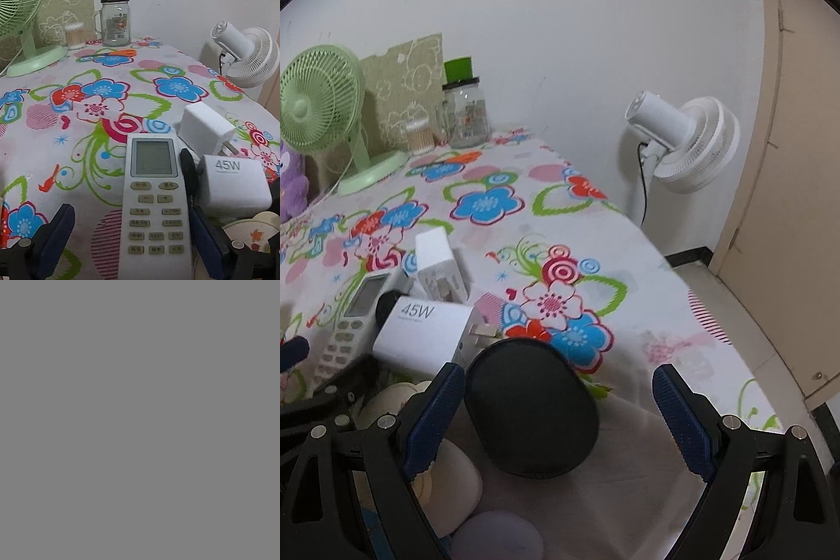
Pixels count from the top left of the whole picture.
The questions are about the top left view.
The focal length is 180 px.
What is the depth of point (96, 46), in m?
0.407
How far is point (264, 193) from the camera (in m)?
0.105
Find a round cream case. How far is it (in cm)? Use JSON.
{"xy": [252, 235], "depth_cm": 9.0}
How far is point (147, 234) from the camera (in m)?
0.099
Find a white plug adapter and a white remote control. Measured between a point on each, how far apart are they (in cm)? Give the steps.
White plug adapter: pixel (206, 130), depth ~ 14.0 cm
White remote control: pixel (155, 209), depth ~ 10.8 cm
Offset in the image plane ~ 7.3 cm
Depth offset = 14.0 - 10.8 = 3.2 cm
Distance = sqrt(offset in the image plane**2 + depth offset**2) = sqrt(7.3**2 + 3.2**2) = 8.0 cm
